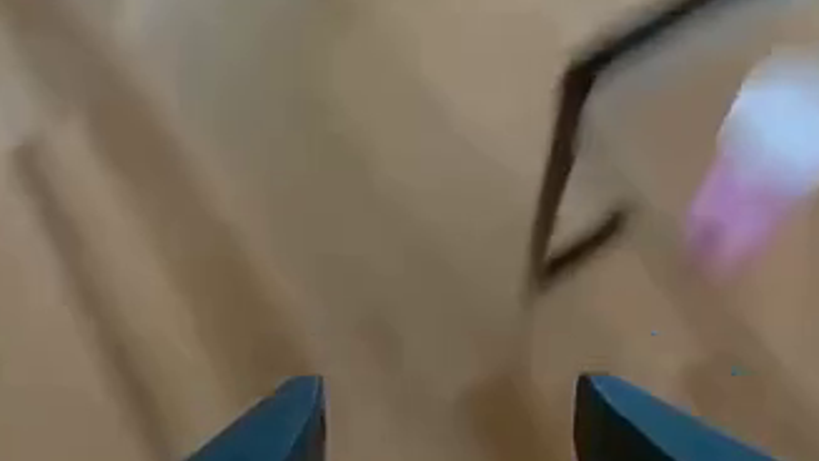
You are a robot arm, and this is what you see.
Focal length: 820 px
Q1. Do you know how far the fingertips are from the white cap @ column 790, row 126, in millimetres? No need to be exact. Format: JSON
A1. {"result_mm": 116}

